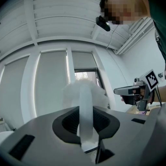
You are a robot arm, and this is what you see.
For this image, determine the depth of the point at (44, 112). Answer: Close to 69.5 cm.
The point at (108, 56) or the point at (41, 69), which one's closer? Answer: The point at (41, 69) is in front.
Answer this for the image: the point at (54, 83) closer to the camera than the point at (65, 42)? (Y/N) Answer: Y
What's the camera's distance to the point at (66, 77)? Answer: Roughly 101.3 cm.
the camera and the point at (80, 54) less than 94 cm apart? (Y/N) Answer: N
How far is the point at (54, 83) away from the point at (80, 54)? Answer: It comes to 108.6 cm.
